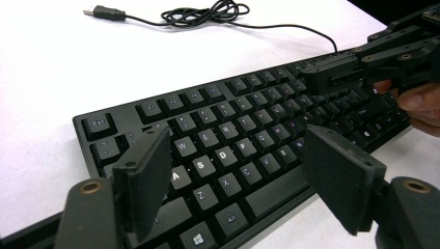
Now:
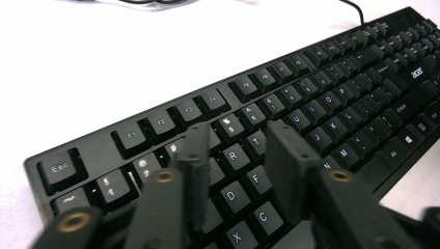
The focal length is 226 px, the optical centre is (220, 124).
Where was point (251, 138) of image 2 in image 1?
[240, 119]
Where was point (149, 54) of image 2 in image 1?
[165, 61]
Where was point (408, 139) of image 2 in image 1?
[366, 133]
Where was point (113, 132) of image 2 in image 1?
[137, 105]
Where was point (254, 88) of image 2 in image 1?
[245, 86]
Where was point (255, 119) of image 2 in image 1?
[244, 107]
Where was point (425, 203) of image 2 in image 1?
hidden
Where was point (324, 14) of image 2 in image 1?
[306, 44]
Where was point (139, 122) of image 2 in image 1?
[157, 101]
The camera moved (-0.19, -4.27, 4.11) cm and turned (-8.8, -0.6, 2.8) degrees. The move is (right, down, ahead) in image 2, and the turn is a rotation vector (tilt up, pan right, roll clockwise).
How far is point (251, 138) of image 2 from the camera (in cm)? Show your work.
Same point in image 1: (240, 119)
Lens distortion: small
Without the rotation = (240, 119) rotated by (8.8, 0.6, -2.8) degrees = (242, 83)
Disparity in y = 83 - 138 = -55 px
Pixels from centre = 83 - 124 = -41 px
Depth = (focal length * move down - pixels from centre * move ahead) / disparity = (226 * (-4.27) - (-41) * 4.11) / (-55) = (-965.02 - (-168.51)) / (-55) = -796.51 / (-55) = 14.5 cm
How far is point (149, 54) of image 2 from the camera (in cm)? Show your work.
Same point in image 1: (165, 61)
Lens distortion: small
Without the rotation = (165, 61) rotated by (8.8, 0.6, -2.8) degrees = (160, 25)
Disparity in y = 25 - 54 = -29 px
Pixels from centre = 25 - 124 = -99 px
Depth = (focal length * move down - pixels from centre * move ahead) / disparity = (226 * (-4.27) - (-99) * 4.11) / (-29) = (-965.02 - (-406.89)) / (-29) = -558.13 / (-29) = 19.2 cm
